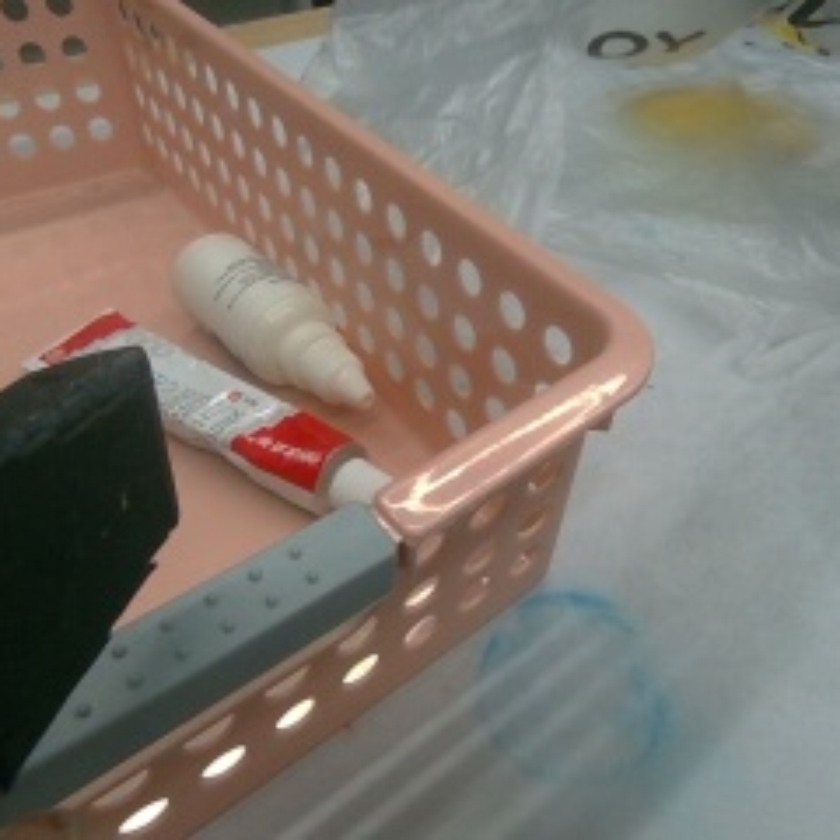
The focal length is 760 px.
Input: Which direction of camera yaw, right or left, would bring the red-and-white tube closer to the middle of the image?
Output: left
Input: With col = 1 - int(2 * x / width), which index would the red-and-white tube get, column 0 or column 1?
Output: column 1
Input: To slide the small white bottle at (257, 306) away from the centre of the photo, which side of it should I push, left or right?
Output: right
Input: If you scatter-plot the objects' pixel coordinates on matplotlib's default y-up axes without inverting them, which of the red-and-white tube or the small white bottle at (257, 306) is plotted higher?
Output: the red-and-white tube
